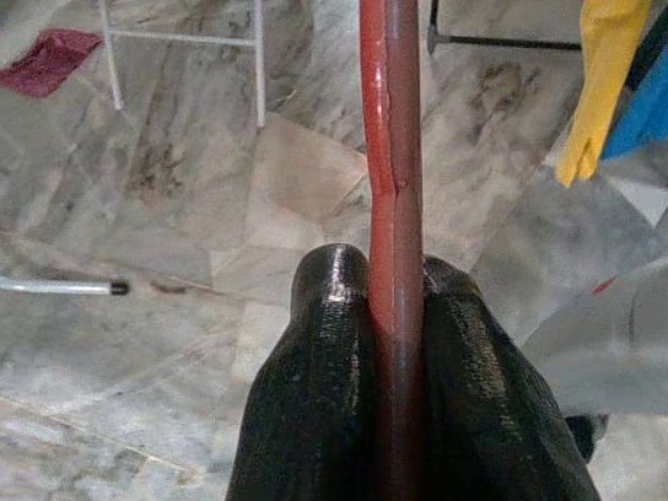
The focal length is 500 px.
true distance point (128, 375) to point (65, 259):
313 mm.
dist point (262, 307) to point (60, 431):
396 mm.
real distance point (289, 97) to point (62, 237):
613 mm.
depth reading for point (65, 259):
1037 mm.
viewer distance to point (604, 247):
936 mm.
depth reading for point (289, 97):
1243 mm.
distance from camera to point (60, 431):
856 mm.
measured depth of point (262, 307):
935 mm.
